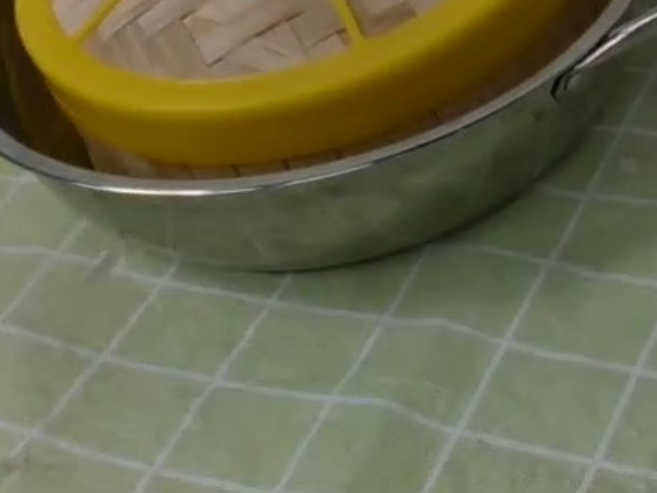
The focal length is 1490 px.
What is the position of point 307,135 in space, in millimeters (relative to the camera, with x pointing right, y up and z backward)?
(-7, 37, -505)

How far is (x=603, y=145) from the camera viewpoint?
0.57 meters

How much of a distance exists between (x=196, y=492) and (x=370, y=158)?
0.401 feet

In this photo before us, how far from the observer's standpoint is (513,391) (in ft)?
1.60

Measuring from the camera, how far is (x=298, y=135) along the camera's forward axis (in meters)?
0.51

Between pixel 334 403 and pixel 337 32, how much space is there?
0.412 ft

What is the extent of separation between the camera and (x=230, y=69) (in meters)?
0.52

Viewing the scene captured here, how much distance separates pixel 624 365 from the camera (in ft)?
1.59

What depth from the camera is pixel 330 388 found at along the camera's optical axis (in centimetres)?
51.2

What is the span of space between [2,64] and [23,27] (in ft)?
0.10

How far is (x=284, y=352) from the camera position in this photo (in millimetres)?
531

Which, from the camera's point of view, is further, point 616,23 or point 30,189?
point 30,189

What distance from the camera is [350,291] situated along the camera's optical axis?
0.55 metres

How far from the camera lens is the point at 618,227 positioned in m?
0.54

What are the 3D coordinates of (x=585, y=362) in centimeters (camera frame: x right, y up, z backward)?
(8.5, -3.9, -49.0)

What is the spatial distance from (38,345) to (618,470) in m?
0.23

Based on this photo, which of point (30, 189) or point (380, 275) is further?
point (30, 189)

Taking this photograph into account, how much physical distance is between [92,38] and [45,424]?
138 mm

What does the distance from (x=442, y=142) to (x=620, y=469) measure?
0.12 metres

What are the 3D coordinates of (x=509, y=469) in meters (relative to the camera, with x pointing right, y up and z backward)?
(0.057, -0.070, -0.465)
